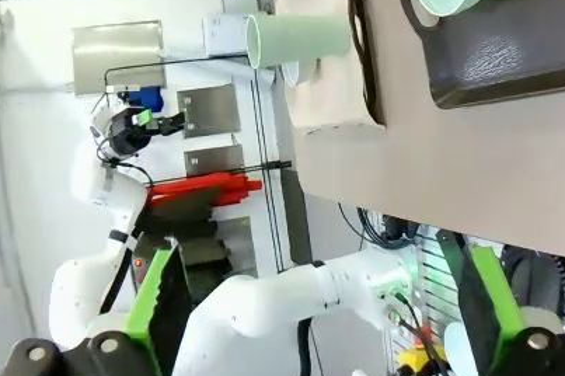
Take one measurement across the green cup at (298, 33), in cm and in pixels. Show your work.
True size: about 7.1 cm
Edges: (298, 16), (298, 61)
Size in pixels = 61 - 16 = 45 px
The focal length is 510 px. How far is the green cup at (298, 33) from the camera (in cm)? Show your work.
Depth = focal length * true size / size in pixels = 510 * 7.1 / 45 = 80.5 cm
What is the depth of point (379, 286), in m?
1.007
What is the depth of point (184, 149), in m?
4.315
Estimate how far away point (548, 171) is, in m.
0.452
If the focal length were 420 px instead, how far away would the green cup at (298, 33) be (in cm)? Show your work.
Depth = focal length * true size / size in pixels = 420 * 7.1 / 45 = 66.3 cm
